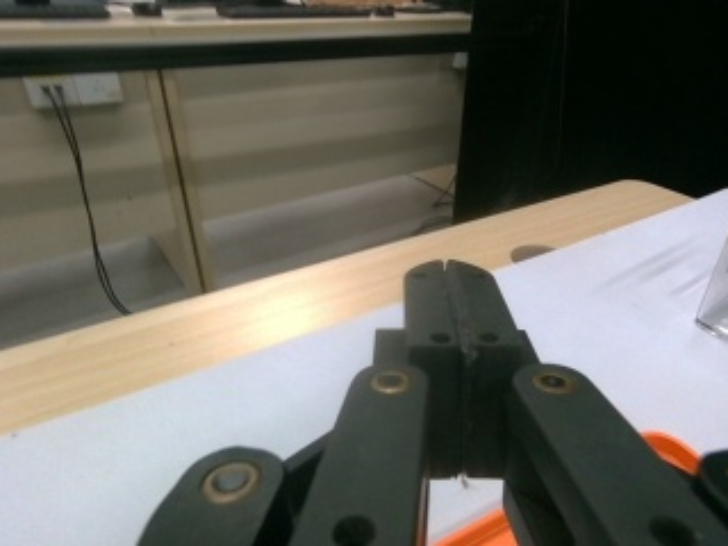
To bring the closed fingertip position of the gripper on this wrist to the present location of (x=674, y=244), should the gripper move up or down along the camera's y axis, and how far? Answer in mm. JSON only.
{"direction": "up", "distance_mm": 30}

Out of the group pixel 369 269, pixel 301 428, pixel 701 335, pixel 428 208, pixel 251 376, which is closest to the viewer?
pixel 301 428

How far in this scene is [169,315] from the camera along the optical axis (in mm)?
334

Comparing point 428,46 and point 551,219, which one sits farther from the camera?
point 428,46

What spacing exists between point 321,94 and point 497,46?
0.514m

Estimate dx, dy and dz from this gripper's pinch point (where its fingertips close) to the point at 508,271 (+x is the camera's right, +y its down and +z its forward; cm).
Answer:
(8.4, -0.8, 22.8)

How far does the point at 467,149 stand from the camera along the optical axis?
4.477 ft

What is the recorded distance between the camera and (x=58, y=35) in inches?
38.28

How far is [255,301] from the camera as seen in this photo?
1.139 ft

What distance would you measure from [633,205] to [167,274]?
53.81 inches

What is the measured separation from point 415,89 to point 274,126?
0.501 m

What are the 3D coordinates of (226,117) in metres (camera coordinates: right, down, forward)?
(-0.359, -0.410, 1.324)

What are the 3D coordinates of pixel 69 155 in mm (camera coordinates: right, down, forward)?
(-662, -264, 1154)

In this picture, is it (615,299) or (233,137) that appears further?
(233,137)

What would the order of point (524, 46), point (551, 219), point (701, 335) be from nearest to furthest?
point (701, 335), point (551, 219), point (524, 46)

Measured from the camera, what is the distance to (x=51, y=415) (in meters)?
0.264

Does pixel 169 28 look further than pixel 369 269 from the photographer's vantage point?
Yes

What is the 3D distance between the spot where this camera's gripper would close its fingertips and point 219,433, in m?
0.152

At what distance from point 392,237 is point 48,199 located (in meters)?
1.134

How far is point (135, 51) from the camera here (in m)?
0.801

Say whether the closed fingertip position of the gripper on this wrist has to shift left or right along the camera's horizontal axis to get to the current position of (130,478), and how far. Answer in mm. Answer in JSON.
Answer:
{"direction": "left", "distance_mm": 111}

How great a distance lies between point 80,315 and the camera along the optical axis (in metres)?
1.433

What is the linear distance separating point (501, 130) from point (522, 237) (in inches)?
39.82

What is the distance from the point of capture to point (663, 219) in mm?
413

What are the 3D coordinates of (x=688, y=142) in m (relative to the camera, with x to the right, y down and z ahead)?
(0.658, -0.266, 0.955)

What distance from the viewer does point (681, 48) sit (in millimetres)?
923

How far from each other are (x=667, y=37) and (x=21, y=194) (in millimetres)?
1409
